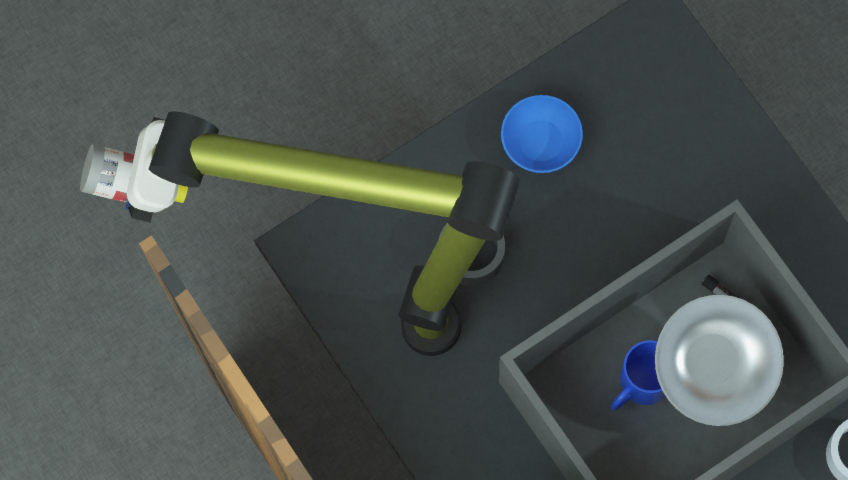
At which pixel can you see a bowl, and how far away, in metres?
[541, 134], 3.509 metres

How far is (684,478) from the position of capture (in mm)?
3370

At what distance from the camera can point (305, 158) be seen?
277.7 centimetres

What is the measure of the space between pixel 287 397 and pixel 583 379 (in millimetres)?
790

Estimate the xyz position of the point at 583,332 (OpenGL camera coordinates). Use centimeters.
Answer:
(22.9, -13.3, -340.2)

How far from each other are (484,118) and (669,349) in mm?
468

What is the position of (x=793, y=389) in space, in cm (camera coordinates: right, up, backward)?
(52.9, -21.4, -340.0)

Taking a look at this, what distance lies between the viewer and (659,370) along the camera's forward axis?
129.35 inches

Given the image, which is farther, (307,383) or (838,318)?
(307,383)

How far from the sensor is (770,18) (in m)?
4.206

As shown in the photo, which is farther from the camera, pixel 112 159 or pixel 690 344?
pixel 690 344

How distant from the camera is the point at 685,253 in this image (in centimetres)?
334.8

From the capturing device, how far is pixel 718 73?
11.584 feet

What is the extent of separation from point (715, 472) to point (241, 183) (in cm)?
125.5

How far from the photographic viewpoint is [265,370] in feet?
13.324

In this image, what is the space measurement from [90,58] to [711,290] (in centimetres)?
134.0

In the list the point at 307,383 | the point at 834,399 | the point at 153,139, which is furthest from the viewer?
the point at 307,383

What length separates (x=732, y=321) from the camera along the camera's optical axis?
332.6cm
